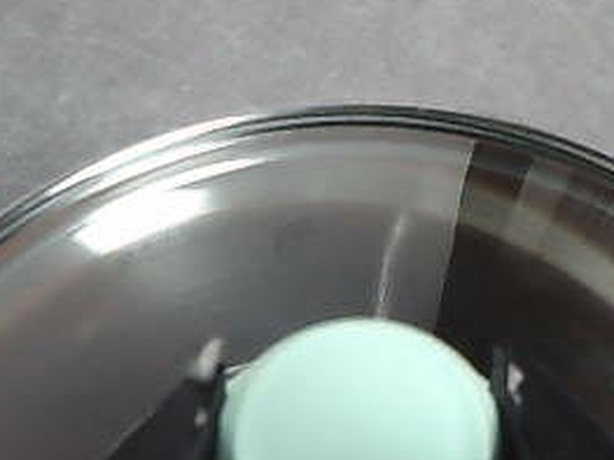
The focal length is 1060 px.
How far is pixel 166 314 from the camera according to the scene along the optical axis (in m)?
0.181

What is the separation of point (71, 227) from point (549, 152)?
3.22 inches

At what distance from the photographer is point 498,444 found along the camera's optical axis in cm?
10.6

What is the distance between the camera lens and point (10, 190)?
35.4 centimetres

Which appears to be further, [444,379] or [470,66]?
[470,66]

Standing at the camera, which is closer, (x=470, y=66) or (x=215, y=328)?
(x=215, y=328)

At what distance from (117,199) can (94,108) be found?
0.661ft

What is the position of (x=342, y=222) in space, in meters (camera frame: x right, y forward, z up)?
(0.006, 0.186, 0.001)

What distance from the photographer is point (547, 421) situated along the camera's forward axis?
0.335ft

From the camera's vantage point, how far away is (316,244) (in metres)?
0.185

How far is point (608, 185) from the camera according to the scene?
17.8 cm

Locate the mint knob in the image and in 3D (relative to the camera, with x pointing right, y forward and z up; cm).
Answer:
[360,444], at (0.5, 10.9, -2.1)

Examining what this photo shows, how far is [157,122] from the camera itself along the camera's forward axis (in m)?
0.369

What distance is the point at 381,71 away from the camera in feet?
1.247

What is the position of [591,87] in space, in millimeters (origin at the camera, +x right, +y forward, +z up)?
(103, 375, 51)

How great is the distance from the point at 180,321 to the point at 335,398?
2.90 inches

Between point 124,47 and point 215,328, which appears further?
point 124,47
